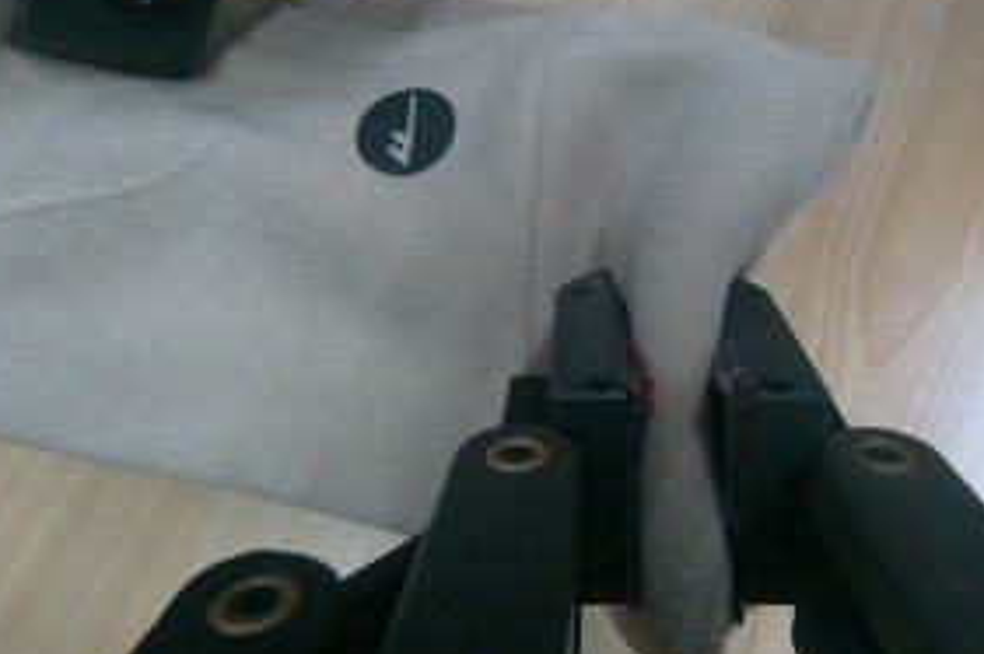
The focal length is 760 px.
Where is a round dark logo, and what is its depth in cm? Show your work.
Location: (407, 127)
Edge pixels: (358, 131), (453, 131)
Apparent size = 453 - 358 = 95 px
True size ≈ 1.5 cm
Depth = focal length * true size / apparent size = 760 * 1.5 / 95 = 12.0 cm
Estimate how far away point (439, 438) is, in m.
0.100
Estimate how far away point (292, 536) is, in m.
0.204
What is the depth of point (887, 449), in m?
0.072
